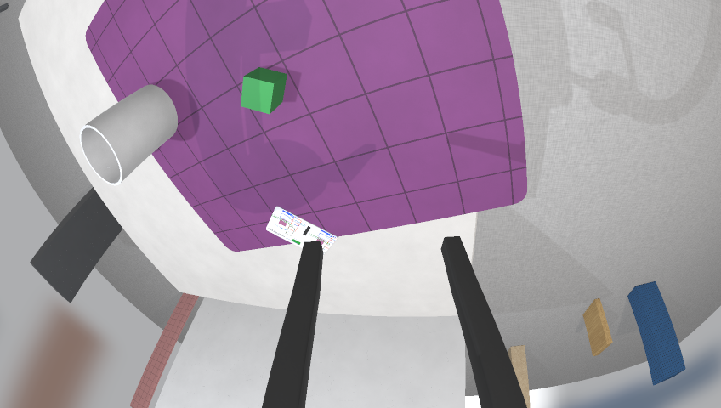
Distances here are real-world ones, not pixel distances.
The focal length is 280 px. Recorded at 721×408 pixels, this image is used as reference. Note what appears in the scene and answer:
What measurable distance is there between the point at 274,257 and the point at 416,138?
0.28 meters

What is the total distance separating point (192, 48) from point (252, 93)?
9.5cm

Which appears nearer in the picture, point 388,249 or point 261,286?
point 388,249

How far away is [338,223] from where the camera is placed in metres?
0.34

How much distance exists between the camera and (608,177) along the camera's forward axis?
0.86 m

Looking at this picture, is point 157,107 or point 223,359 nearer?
point 157,107

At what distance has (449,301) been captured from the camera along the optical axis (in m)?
0.42

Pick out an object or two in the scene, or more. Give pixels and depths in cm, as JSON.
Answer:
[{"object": "cube", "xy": [263, 89], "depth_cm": 20.8}, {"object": "mug", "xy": [128, 133], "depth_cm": 20.2}, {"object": "card", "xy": [298, 229], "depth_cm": 35.6}]

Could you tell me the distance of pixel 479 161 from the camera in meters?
0.25

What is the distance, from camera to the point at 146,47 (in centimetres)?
21.2

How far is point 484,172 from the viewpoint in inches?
10.18

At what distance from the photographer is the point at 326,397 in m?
0.46

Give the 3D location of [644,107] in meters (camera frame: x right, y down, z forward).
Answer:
(1.061, -0.360, 0.634)

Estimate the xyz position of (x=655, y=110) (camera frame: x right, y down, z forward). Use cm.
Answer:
(113.3, -35.7, 62.1)

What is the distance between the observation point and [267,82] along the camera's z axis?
0.20 meters

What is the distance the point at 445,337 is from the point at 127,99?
2.082 feet

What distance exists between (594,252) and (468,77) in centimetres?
152.6

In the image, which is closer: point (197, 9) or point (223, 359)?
point (197, 9)
